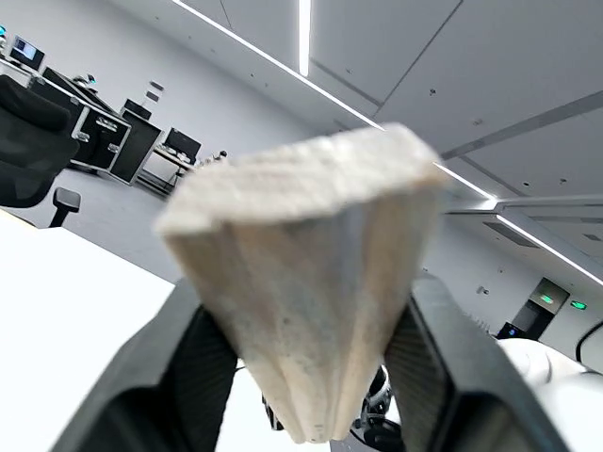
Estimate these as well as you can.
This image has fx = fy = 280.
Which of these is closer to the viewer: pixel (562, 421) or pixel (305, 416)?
Between pixel (305, 416) and pixel (562, 421), the nearer to the camera turns out to be pixel (305, 416).
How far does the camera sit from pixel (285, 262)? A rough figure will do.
The distance between the lens and pixel (285, 262) is 5 cm.
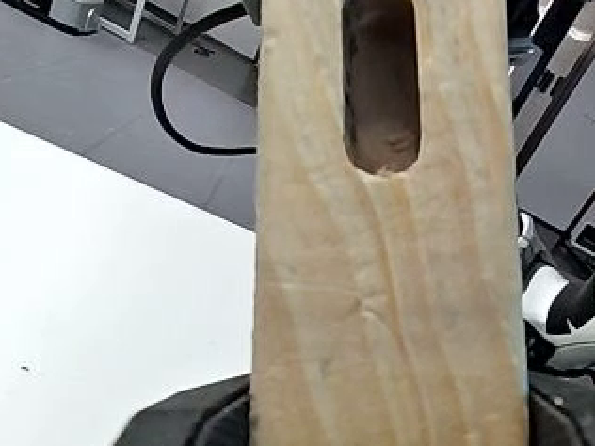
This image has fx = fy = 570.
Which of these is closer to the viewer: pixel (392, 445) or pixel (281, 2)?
Between pixel (281, 2) and pixel (392, 445), the nearer to the camera turns out to be pixel (392, 445).
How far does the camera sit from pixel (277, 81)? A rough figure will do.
The distance between the lens and pixel (277, 81) is 10 cm.
